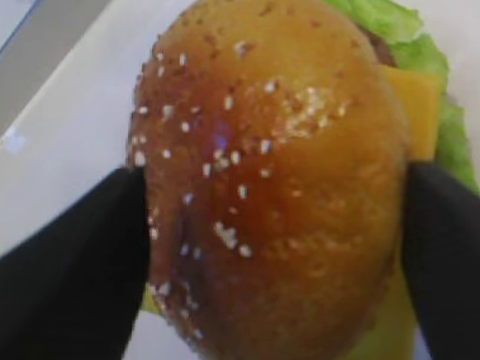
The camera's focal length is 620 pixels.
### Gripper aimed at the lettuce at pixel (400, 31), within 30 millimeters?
Nope.

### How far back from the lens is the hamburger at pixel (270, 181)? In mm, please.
Approximately 108 millimeters.

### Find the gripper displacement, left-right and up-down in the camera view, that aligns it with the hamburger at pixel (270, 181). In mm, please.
You'd go 1 millimeter to the left and 16 millimeters up.

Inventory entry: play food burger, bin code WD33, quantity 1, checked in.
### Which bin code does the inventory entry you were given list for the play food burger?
Bin code WD33

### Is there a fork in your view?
No, there isn't.

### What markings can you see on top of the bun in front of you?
The glossy brown bun is dotted with small pale sesame seeds.

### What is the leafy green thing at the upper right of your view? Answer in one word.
Lettuce

